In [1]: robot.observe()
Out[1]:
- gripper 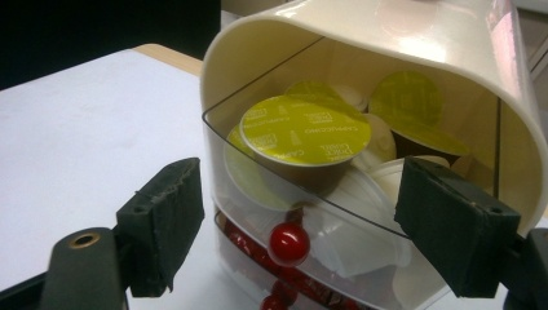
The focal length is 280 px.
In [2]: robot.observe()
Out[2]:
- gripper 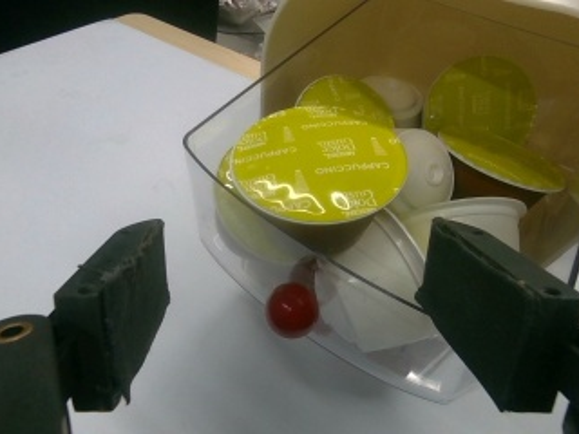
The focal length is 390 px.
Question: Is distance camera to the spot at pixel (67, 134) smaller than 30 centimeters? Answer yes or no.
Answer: No

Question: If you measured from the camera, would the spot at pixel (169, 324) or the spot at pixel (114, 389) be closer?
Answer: The spot at pixel (114, 389)

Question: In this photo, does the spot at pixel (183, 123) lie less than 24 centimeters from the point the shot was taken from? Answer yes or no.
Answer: No

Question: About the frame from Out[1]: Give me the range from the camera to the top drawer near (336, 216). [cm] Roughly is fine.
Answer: 10 centimeters

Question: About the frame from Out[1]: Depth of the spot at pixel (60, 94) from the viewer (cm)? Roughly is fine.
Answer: 40 centimeters

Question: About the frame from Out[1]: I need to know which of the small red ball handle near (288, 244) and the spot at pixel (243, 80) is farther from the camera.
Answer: The spot at pixel (243, 80)

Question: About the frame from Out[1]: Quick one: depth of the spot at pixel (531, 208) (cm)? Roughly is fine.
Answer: 7 centimeters

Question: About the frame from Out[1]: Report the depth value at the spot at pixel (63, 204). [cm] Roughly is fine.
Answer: 27 centimeters

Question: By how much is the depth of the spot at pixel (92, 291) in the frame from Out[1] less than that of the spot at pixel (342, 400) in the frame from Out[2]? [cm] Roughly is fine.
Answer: 19 centimeters

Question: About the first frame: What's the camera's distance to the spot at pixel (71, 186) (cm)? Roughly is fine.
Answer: 29 centimeters

